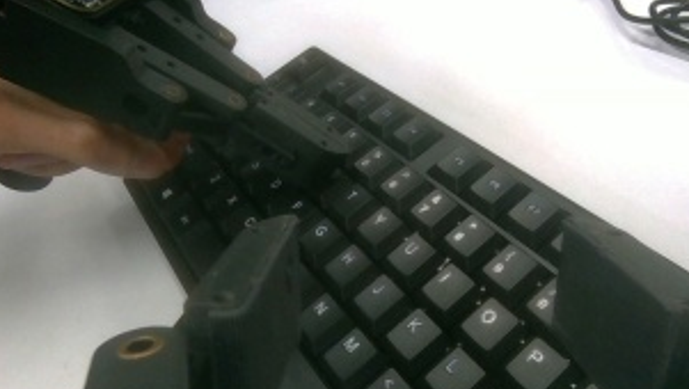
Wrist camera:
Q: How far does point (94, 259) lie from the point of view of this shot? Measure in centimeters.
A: 25.5 centimeters.
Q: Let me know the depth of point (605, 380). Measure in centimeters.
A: 8.0 centimeters.
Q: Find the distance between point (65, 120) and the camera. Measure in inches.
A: 7.4 inches.
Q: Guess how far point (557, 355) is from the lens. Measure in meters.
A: 0.135 meters.
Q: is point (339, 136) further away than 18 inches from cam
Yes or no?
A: No.
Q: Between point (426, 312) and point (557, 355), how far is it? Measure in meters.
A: 0.043 meters.
